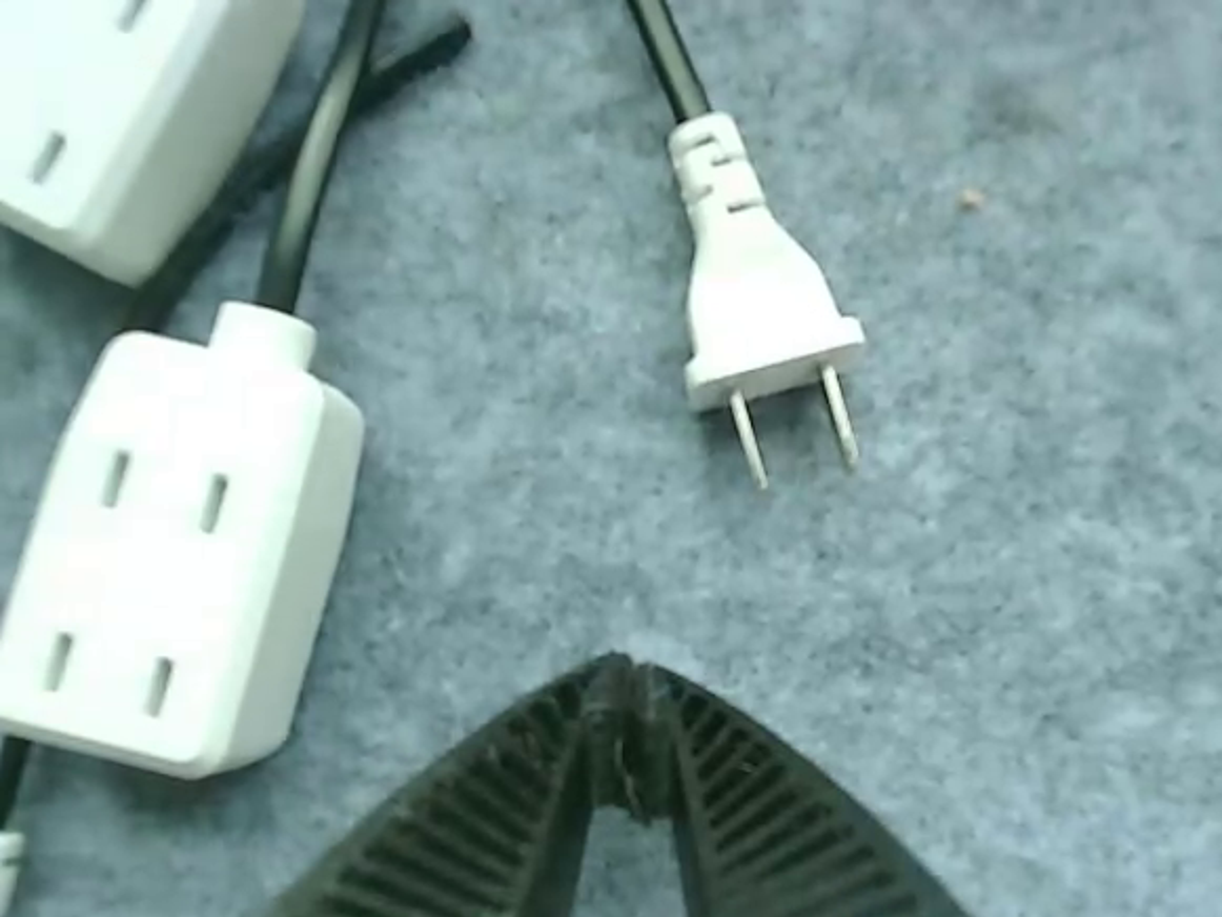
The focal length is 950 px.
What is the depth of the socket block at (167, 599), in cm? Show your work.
Actual size ≈ 5.7 cm
Edges: (120, 760), (253, 306)
Apparent size = √((253 - 120)² + (760 - 306)²) = 473 px
Distance from the camera = focal length × actual size / apparent size = 950 × 5.7 / 473 = 11.4 cm
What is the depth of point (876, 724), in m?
0.130
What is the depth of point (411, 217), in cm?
13.6
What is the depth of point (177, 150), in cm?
12.2
